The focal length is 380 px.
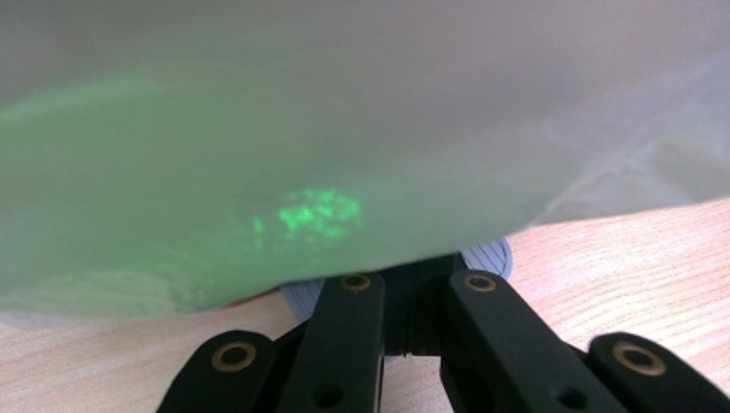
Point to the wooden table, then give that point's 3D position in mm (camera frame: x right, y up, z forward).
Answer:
[637,267], at (116, -26, 158)

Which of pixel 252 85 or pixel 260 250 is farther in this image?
pixel 252 85

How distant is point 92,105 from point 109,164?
31mm

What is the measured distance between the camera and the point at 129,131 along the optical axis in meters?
0.141

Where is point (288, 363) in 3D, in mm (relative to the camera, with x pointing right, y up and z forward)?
(-13, -26, 62)

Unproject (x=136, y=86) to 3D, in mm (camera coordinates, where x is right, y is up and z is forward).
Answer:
(-93, 49, 152)

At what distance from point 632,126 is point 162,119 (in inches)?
8.21

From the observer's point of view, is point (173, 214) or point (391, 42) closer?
point (173, 214)

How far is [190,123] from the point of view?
0.488 ft

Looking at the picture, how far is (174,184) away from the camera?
129 mm

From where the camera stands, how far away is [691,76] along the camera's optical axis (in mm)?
190

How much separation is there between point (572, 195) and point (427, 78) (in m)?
0.082

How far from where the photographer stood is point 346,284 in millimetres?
75

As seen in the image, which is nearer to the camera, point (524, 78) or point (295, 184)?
point (295, 184)

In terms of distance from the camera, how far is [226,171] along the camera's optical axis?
0.442 ft

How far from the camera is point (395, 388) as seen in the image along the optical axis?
0.363 ft

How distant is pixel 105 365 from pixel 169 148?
75 millimetres

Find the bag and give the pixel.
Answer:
(343, 129)

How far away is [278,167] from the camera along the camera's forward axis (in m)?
0.138
